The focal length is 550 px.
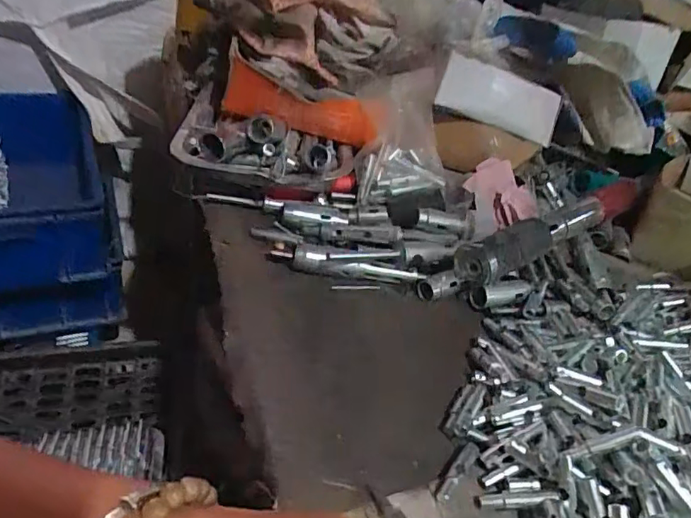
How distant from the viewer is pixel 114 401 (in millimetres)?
782

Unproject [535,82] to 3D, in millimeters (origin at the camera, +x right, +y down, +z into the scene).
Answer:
(229, -212, 648)

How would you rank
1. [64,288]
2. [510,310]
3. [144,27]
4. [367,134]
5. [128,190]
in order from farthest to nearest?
[128,190], [144,27], [64,288], [367,134], [510,310]

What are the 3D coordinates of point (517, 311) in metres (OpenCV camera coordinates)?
(0.166, 0.050, 0.519)

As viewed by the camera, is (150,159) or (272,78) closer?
(272,78)

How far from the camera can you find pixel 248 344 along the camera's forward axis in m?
0.434

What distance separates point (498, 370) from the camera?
43.4 centimetres

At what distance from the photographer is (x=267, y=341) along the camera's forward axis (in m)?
0.440

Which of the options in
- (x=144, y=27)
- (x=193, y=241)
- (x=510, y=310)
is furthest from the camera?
(x=193, y=241)

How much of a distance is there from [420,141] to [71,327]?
2.394 feet

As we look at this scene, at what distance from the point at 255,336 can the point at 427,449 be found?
0.160 metres

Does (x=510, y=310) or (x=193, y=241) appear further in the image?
(x=193, y=241)

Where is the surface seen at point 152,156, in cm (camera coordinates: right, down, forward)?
(-37.6, -20.0, 108.8)

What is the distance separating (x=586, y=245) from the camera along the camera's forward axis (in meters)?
0.600

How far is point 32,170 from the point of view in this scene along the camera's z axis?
1.145m

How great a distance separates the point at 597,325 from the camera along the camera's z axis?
0.506 m

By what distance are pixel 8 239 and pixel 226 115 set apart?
0.420m

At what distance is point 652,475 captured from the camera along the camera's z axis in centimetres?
33.7

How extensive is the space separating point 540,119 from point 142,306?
3.885ft

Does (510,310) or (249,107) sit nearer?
(510,310)

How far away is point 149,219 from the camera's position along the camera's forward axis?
1.360m

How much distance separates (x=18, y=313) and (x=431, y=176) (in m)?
0.735

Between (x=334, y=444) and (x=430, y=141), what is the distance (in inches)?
15.00
